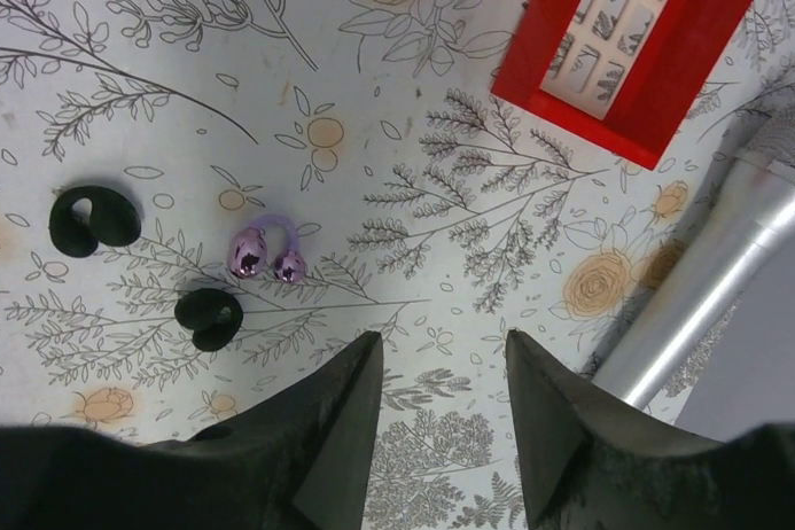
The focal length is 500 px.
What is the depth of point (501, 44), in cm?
18.4
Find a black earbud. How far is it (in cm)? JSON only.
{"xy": [111, 228], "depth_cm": 16.0}
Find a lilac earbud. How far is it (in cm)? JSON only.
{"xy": [247, 249], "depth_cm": 18.0}
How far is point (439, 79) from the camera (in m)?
0.184
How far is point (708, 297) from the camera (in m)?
0.242
